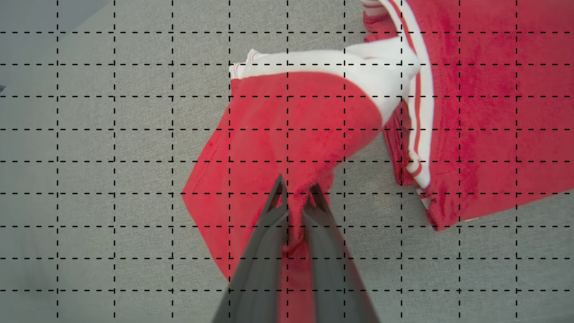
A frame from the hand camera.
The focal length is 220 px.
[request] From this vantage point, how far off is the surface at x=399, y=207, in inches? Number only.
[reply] 6.9
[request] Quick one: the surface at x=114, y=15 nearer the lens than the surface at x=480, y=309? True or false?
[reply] false
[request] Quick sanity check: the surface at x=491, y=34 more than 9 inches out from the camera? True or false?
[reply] false
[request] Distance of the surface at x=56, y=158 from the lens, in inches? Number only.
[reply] 12.3
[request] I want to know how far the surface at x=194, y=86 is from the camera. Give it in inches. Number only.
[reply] 9.3
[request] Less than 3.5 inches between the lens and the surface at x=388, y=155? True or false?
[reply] false
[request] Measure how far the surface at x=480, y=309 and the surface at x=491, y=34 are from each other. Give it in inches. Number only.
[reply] 7.8
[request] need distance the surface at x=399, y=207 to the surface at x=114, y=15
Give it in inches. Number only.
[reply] 17.2
